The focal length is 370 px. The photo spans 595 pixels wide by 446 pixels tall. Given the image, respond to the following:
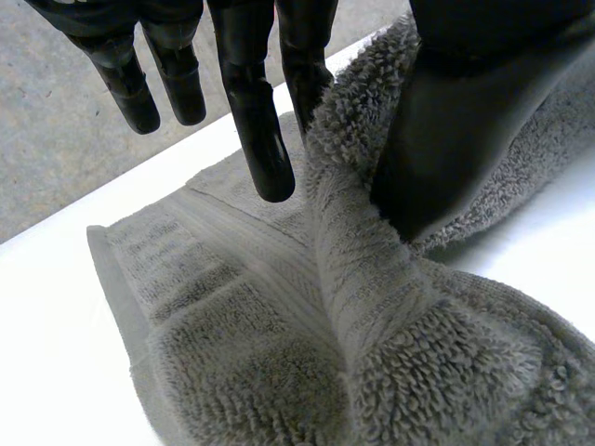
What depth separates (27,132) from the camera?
538 millimetres

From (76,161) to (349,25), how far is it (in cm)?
58.8

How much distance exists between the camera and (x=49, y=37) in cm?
52.2

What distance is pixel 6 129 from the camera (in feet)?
1.724

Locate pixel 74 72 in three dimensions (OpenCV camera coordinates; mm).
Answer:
(-338, -233, 547)

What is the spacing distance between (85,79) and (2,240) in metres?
0.280

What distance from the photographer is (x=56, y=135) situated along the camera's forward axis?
557mm

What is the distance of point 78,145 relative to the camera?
0.575 meters

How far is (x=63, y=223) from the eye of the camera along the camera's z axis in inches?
19.59

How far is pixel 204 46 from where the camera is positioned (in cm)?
63.1

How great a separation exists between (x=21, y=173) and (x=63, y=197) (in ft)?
0.210

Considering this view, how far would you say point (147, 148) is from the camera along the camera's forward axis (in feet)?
2.056

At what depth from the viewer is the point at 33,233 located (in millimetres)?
517

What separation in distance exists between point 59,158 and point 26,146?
0.146 feet

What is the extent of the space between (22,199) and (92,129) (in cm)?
15.0

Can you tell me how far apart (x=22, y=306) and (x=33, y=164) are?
1.084 ft

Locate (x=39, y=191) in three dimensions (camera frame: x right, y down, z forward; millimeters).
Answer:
(-405, -54, 565)

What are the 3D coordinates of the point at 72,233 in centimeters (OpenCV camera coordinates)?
(-27.3, 0.9, 43.6)
